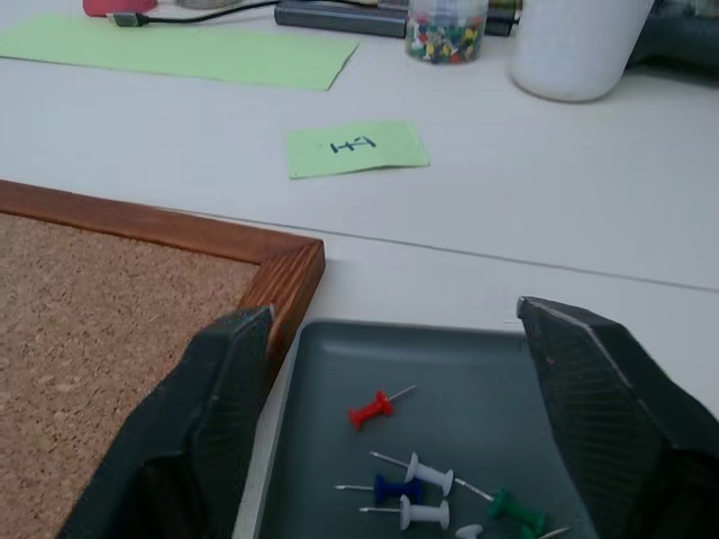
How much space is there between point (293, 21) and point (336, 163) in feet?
0.78

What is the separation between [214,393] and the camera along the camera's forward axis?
0.215 ft

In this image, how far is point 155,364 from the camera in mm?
137

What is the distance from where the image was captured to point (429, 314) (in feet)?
0.56

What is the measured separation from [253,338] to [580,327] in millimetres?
61

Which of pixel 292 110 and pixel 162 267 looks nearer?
pixel 162 267

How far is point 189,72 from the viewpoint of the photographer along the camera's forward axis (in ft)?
1.07

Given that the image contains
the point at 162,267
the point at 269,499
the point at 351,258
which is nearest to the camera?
the point at 269,499

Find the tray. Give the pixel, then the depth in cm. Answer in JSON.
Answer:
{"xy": [338, 383], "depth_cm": 14.4}

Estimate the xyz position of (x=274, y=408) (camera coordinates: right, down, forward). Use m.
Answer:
(-0.025, 0.044, 0.140)

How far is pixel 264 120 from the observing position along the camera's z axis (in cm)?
27.7

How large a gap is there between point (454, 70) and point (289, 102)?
13.5cm

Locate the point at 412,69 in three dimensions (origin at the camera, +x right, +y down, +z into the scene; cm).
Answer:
(4.5, -15.4, 34.0)

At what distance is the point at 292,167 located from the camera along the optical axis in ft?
0.79

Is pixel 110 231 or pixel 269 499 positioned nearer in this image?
pixel 269 499

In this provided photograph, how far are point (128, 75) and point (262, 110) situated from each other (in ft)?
0.39

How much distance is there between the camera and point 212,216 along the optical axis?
0.21 meters

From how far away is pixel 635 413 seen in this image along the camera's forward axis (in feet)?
0.20
